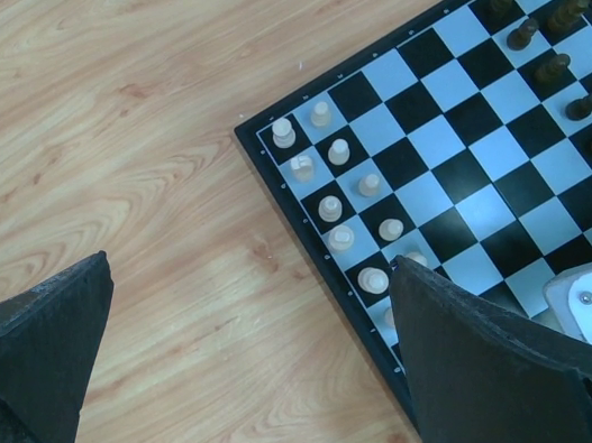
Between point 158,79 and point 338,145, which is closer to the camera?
point 338,145

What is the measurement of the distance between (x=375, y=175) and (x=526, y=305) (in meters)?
0.14

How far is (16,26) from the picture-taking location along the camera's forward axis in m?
0.42

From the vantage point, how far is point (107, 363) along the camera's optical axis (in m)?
0.39

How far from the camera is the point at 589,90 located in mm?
373

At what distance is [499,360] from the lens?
87 millimetres

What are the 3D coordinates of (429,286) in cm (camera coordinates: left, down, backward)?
(-3.2, 1.6, -12.1)

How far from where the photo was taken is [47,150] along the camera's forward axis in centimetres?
40.6

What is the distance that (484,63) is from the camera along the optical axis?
0.38 m

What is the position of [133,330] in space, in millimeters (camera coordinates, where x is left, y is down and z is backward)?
(133, 89, -388)

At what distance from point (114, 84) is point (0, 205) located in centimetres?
14.6

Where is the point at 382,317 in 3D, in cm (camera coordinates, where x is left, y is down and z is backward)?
(-6.2, 7.0, -36.4)

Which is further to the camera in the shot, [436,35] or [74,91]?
[74,91]

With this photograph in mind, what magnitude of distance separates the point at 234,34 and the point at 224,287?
0.21 m

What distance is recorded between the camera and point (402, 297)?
139mm

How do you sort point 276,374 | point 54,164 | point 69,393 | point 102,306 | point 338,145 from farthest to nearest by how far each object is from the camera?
point 54,164
point 276,374
point 338,145
point 102,306
point 69,393

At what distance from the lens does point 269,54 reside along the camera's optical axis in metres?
0.41

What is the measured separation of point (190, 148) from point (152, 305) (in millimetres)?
133

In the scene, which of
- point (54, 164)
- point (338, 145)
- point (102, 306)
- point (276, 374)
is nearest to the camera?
point (102, 306)

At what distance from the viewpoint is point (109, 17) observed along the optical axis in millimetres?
416

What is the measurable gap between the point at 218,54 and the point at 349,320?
0.801 ft

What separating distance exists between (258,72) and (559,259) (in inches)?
10.63

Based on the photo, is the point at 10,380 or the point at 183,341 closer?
the point at 10,380
